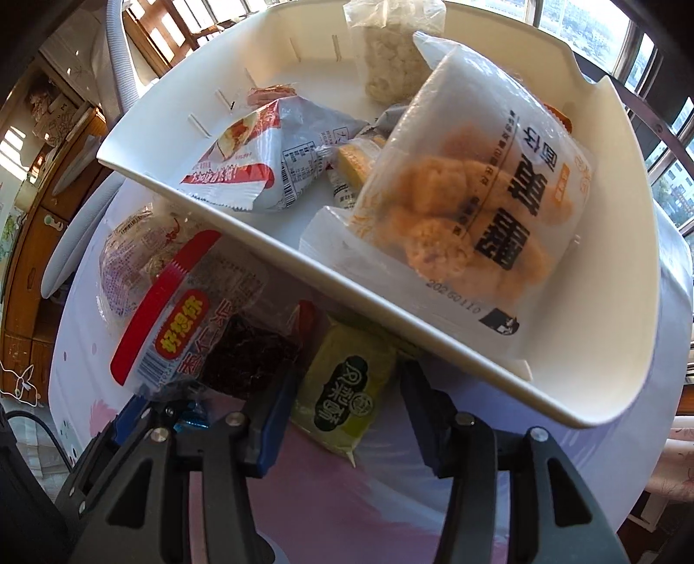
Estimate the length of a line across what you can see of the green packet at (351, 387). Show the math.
Actual span ≈ 3.5 cm
Endpoints: (310, 365), (378, 402)
Apparent span = √((378 - 310)² + (402 - 365)²) = 77 px
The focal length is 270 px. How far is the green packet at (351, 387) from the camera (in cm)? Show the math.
Depth = focal length × actual span / apparent span = 270 × 3.5 / 77 = 12.3 cm
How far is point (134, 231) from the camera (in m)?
0.14
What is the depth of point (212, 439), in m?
0.06
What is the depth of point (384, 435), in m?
0.12
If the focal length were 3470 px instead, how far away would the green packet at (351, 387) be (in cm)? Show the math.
Depth = focal length × actual span / apparent span = 3470 × 3.5 / 77 = 157.7 cm
